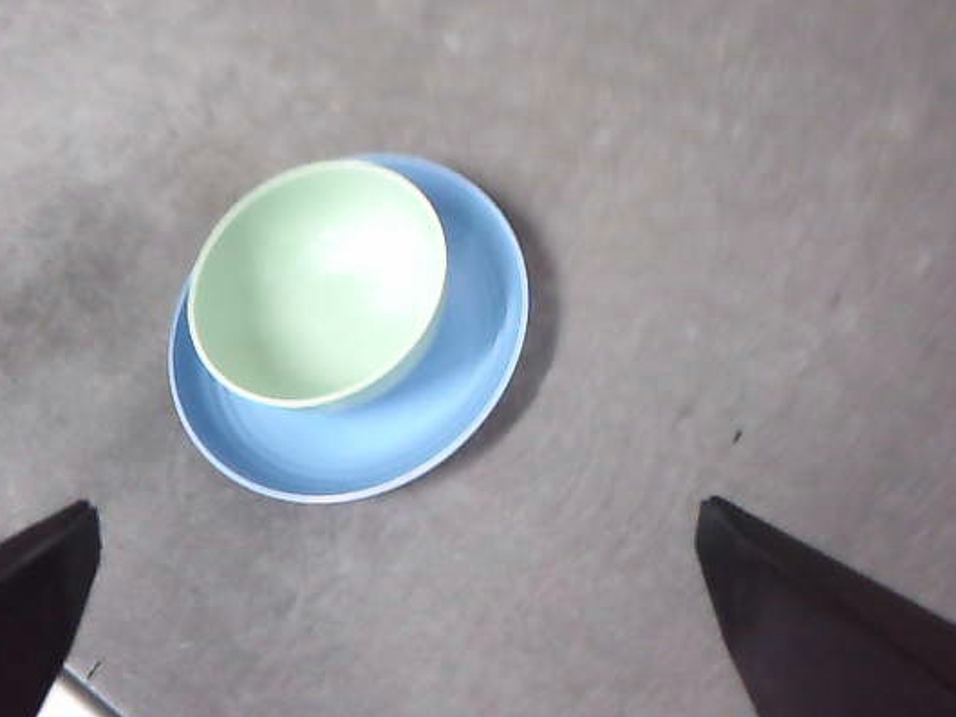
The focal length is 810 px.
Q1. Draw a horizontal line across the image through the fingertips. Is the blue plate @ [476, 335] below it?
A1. No

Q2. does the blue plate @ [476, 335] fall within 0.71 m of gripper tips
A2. Yes

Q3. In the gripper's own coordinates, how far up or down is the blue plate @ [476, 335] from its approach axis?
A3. Down: 3.2 in

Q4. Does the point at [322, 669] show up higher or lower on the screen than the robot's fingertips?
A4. Lower

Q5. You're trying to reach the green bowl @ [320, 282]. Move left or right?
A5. Left

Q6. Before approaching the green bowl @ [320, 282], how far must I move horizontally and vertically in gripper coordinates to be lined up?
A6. Left: 1.7 in, down: 2.6 in

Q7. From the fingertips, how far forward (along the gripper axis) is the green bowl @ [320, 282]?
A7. 12.8 in

